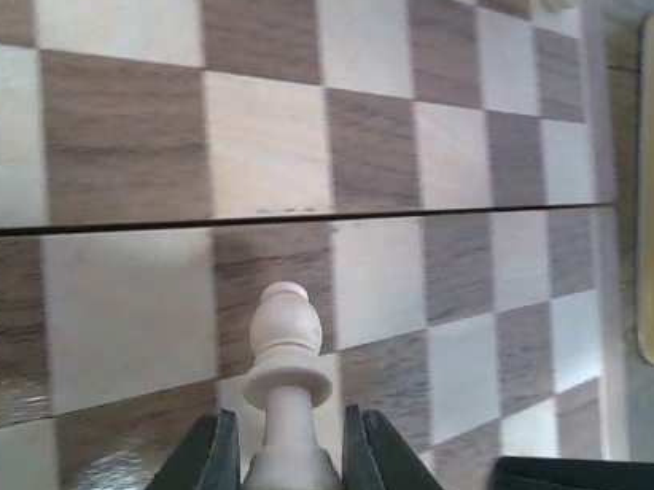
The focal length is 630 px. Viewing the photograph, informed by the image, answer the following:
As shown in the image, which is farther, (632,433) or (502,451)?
(632,433)

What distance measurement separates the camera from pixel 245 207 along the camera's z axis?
121mm

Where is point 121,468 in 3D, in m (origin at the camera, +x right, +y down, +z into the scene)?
(-0.034, 0.037, 0.103)

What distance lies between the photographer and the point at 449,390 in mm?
164

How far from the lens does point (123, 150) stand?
10.4 centimetres

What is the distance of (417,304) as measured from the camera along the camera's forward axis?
0.16 m

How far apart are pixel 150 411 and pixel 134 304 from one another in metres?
0.02

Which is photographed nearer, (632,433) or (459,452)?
(459,452)

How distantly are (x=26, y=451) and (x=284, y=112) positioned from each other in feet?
0.26

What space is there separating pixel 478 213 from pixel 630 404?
0.18 meters

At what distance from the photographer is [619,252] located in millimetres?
295

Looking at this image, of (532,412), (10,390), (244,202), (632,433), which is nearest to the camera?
(10,390)

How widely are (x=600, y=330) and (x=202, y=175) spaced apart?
165mm

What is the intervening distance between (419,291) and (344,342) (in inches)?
1.09

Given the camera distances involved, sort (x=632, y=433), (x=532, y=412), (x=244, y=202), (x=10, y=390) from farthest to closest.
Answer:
(x=632, y=433)
(x=532, y=412)
(x=244, y=202)
(x=10, y=390)

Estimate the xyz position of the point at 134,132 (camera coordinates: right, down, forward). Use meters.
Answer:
(-0.033, -0.019, 0.106)

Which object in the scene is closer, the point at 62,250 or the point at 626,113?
the point at 62,250

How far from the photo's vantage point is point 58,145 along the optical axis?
0.10 m

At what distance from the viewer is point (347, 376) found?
13.9 centimetres

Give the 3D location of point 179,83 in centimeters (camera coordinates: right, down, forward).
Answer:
(-2.7, -3.0, 11.2)

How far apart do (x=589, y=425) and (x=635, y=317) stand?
0.354 feet

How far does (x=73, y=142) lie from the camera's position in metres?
0.10

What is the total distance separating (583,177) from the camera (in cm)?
21.6
